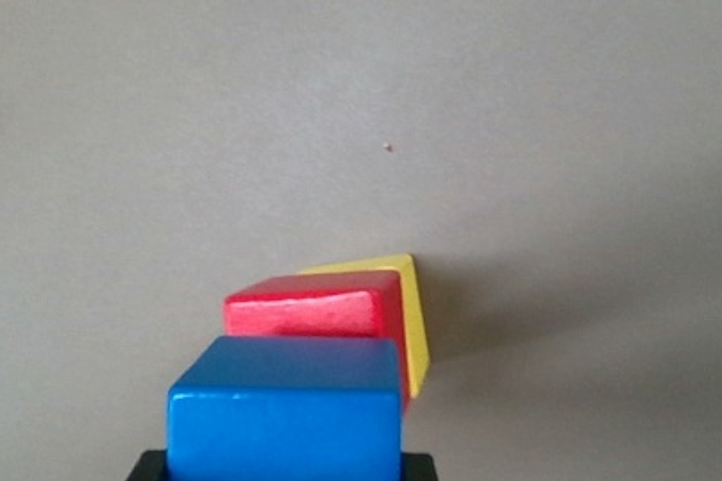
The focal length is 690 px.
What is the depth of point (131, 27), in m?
0.315
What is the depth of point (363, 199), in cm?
30.1
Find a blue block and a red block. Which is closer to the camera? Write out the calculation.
Blue block: at (283, 442), depth ~ 14.2 cm
Red block: at (354, 301), depth ~ 18.8 cm
Compare the depths: 14.2 < 18.8
Closer to the camera: blue block
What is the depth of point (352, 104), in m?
0.299
